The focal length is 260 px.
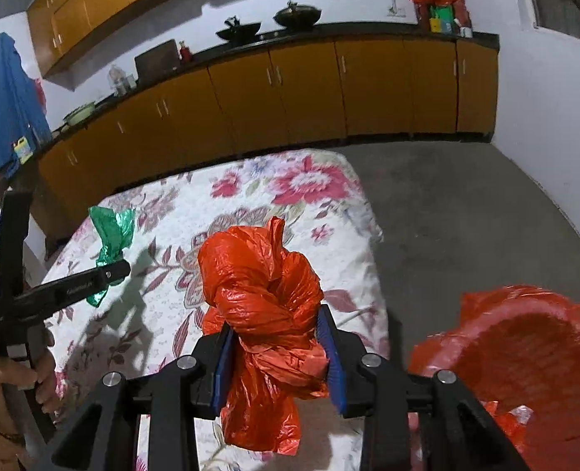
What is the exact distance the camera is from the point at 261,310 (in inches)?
3.62

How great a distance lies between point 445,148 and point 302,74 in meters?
1.007

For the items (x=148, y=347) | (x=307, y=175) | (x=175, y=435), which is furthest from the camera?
(x=307, y=175)

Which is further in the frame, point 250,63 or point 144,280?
point 250,63

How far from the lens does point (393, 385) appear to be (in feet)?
0.201

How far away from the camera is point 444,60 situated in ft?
3.523

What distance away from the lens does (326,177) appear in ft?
1.114

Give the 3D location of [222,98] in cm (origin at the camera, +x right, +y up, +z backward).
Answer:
(-40.5, 84.8, -136.9)

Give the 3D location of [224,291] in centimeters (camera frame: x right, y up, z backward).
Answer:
(-2.6, -2.2, -9.6)

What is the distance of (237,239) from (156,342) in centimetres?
15.7

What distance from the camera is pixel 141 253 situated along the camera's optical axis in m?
0.297

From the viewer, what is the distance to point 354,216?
11.12 inches

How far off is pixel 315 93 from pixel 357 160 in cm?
47.0

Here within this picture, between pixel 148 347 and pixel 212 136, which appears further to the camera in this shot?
pixel 212 136

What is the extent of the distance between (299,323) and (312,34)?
153.8 centimetres

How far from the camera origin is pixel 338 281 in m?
0.209

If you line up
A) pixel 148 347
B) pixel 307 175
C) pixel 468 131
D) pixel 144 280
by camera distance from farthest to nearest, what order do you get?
pixel 468 131 > pixel 307 175 > pixel 144 280 > pixel 148 347

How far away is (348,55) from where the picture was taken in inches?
45.97

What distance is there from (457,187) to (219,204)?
3.972 ft

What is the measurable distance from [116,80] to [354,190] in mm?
2287

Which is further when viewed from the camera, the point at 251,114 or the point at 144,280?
the point at 251,114

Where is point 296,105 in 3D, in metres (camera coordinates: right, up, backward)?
(0.042, 0.781, -1.399)

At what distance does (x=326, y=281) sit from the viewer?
0.211m
